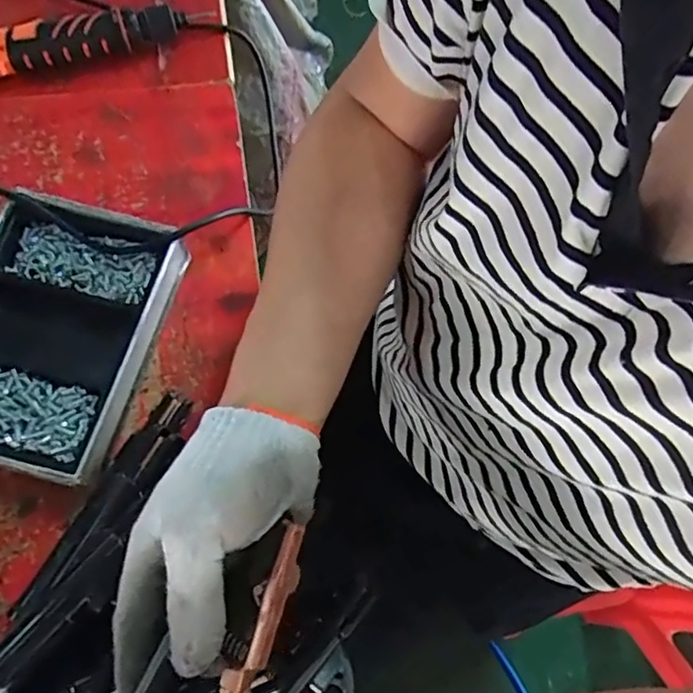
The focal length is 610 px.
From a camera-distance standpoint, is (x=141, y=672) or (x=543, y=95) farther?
(x=141, y=672)

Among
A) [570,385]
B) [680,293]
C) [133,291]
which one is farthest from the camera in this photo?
[133,291]

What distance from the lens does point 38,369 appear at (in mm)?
481

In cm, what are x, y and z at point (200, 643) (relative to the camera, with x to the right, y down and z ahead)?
(-6.9, 14.0, 28.2)

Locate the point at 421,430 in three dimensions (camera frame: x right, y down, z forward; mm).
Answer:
(56, 64, 459)

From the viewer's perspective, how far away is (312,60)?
1282mm

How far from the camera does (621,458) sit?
11.06 inches

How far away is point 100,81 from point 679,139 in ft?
1.901

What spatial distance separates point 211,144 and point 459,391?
39.2cm

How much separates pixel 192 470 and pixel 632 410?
0.208m

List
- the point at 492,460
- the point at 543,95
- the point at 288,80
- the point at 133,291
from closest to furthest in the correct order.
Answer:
the point at 543,95, the point at 492,460, the point at 133,291, the point at 288,80

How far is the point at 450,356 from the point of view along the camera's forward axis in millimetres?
376

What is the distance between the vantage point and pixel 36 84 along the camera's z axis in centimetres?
61.1

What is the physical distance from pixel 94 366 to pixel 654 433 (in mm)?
404

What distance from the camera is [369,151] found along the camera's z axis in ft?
1.337

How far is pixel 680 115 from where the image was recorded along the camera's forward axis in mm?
217

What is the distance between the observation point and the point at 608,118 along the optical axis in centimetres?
23.4

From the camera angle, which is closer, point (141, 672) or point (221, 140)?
point (141, 672)

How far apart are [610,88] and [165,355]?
1.297 ft

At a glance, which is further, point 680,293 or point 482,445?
point 482,445

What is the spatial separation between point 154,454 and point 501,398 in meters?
0.238

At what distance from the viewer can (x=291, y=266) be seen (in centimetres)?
38.2

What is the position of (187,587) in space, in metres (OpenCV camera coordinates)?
(-0.076, 0.114, 0.283)
